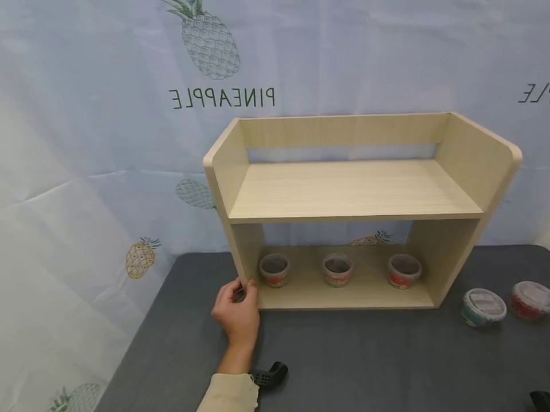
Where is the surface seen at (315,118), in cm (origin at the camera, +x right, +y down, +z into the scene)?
(7.5, -18.0, 48.3)

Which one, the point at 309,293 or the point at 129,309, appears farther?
the point at 129,309

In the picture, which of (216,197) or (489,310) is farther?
(489,310)

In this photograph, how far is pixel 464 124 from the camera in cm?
39.8

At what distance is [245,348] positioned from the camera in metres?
0.454

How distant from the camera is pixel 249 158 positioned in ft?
1.817

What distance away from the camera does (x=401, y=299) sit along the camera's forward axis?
21.84 inches

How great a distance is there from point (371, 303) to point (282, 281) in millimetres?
204

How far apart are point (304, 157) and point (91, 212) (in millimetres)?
494

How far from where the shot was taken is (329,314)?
56.8 centimetres

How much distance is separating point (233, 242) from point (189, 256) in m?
0.370

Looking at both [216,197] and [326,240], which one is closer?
[216,197]

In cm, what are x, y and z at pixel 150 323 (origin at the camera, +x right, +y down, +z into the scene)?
(-26.1, 27.6, 58.9)

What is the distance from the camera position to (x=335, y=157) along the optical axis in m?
0.540

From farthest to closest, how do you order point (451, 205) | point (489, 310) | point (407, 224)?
point (407, 224) > point (489, 310) > point (451, 205)

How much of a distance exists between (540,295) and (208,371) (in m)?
0.668

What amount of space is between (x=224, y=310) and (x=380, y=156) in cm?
44.4

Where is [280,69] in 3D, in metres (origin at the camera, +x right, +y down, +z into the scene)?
(0.010, -0.255, 0.445)

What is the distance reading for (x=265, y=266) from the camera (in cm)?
59.3

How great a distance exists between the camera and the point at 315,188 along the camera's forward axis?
443 mm

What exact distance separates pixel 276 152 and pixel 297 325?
403 mm

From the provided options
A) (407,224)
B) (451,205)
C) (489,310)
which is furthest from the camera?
(407,224)

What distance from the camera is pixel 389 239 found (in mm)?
681
